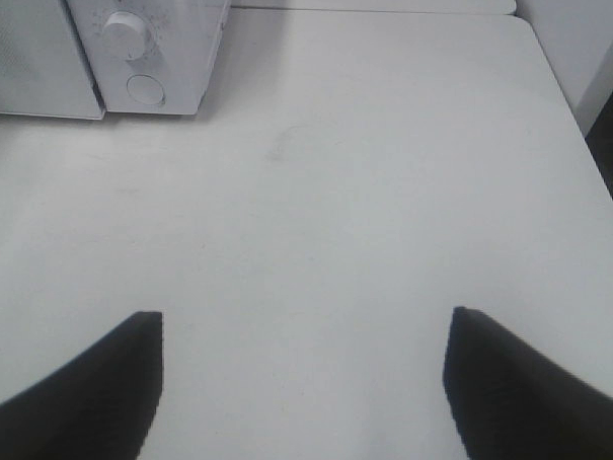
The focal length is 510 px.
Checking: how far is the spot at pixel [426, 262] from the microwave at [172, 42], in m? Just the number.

0.294

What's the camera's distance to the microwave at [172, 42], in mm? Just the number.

448

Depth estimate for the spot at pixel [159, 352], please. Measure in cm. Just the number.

11.7

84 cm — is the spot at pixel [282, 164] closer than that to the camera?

yes

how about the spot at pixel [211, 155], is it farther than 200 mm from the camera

yes

